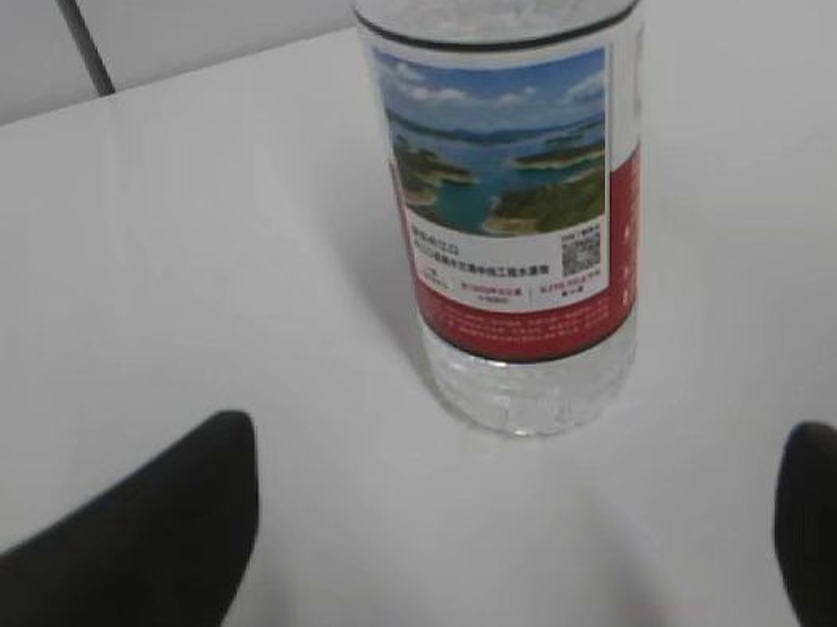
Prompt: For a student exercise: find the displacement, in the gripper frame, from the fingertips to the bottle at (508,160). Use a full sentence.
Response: Seen from the gripper's frame, the fingertips reach the bottle at (508,160) by moving 4 millimetres to the left, 35 millimetres up and 54 millimetres forward.

